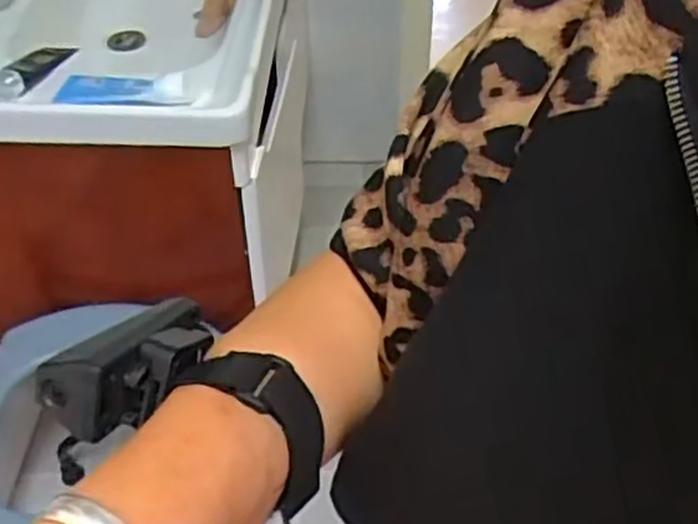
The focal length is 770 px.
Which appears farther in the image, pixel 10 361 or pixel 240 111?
pixel 10 361

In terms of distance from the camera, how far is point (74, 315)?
117.4cm

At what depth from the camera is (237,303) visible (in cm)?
128.9

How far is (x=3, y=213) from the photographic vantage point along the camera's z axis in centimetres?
109.1

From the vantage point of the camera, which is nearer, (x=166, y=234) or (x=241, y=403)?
(x=241, y=403)

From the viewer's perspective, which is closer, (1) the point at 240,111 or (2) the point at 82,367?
(2) the point at 82,367

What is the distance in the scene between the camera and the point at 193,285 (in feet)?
4.10

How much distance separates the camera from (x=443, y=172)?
0.27 metres

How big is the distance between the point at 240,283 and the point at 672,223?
3.434 ft

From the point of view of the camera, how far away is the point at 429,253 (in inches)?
11.19

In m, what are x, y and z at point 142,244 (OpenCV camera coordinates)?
(-0.304, -0.027, 1.167)

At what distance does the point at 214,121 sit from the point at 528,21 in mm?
716

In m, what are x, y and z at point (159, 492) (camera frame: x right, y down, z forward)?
(-0.058, 0.071, 0.250)

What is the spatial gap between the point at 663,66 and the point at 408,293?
0.13 metres

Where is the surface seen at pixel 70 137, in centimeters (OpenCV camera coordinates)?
(-33.1, -14.9, 93.7)

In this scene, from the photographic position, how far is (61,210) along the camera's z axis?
1.09 meters

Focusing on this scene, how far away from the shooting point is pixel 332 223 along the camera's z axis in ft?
6.85

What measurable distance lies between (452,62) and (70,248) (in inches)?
37.78

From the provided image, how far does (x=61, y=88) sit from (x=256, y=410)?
0.79 metres

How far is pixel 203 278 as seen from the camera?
1237 mm

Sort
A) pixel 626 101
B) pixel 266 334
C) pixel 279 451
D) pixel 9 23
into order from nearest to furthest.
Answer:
pixel 626 101, pixel 279 451, pixel 266 334, pixel 9 23

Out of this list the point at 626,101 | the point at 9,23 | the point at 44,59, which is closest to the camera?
the point at 626,101

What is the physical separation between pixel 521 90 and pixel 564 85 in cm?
3.7
